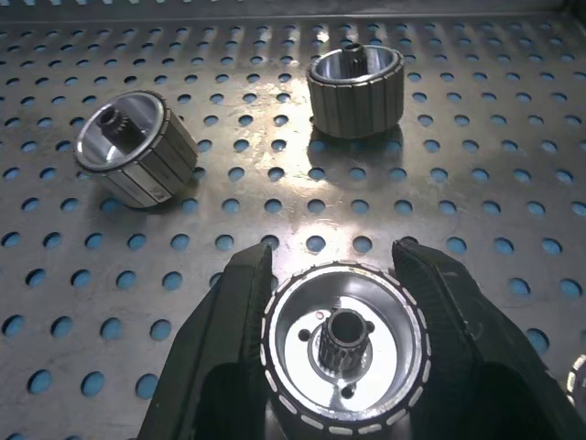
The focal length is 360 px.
Depth of the spot at (111,344) minus depth of the spot at (216,313) in centimetres? 3.4 centimetres
What distance separates the spot at (478,69) from the camera in centimetres? 17.6 centimetres
How far does the spot at (542,97) lie from the point of view of this shot in centimetres? 16.2 centimetres
From this vantage point, how far off is the spot at (114,369) in centimetres? 10.4 centimetres
